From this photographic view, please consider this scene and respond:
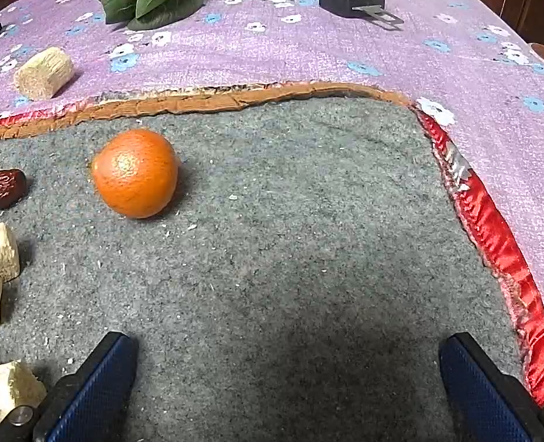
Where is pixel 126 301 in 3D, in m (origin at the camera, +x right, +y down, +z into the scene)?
(-0.053, 0.029, 0.121)

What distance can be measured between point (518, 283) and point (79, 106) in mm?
241

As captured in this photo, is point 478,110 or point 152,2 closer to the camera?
point 478,110

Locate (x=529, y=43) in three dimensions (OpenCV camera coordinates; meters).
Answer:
(0.933, -0.666, 0.952)

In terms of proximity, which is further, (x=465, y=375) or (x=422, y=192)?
(x=422, y=192)

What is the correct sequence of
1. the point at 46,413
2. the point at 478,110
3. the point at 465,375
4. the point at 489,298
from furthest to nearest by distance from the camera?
the point at 478,110, the point at 489,298, the point at 465,375, the point at 46,413

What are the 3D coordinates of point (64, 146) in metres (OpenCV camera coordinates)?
(-0.114, -0.042, 0.172)

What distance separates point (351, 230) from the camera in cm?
13.5

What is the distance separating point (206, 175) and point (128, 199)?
0.040 m

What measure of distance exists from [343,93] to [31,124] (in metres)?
0.189

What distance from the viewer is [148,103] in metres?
0.184

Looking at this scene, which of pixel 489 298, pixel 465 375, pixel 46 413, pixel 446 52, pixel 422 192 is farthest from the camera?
pixel 446 52

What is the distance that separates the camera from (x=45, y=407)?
65 millimetres

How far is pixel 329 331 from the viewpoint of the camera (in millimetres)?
112

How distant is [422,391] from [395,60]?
0.221 m

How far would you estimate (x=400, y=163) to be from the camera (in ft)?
0.508

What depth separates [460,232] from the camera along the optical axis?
0.131 meters

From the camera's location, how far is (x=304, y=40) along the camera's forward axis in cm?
24.8

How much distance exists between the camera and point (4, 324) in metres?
0.113

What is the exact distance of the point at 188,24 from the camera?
11.26 inches

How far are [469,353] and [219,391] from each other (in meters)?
0.076

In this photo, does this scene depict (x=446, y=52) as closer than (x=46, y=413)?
No

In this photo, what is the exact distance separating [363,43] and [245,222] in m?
0.194
